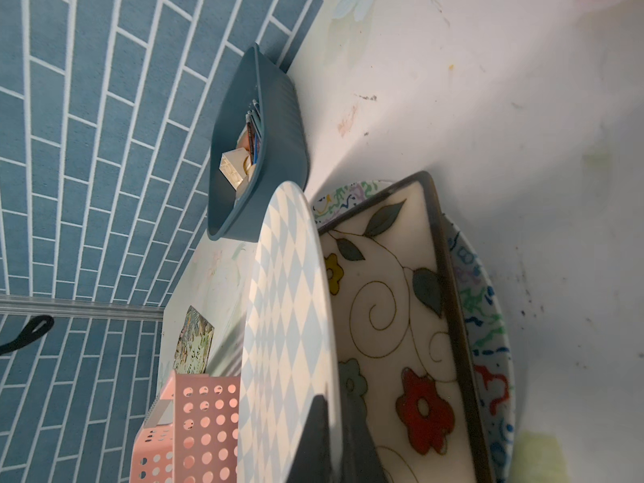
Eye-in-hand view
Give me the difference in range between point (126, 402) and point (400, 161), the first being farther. Something like 50.3 centimetres.
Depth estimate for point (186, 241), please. Depth: 70.9 centimetres.
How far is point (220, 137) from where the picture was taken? 46.8 centimetres, roughly.
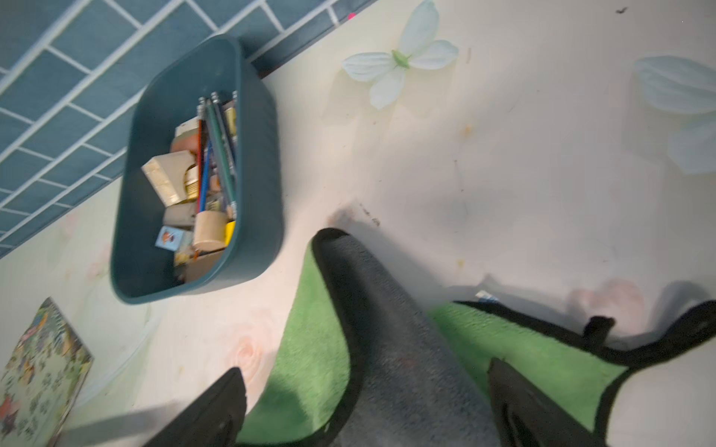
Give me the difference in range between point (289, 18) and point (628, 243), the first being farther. Something like 14.4 centimetres.
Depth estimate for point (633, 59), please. Depth: 17.6 centimetres.
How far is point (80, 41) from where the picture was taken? 27.2 centimetres, roughly.
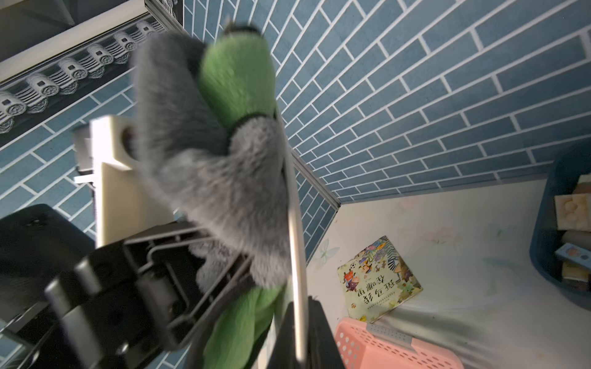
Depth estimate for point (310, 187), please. Depth: 88.5 centimetres.
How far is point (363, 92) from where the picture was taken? 50.1 centimetres, roughly.
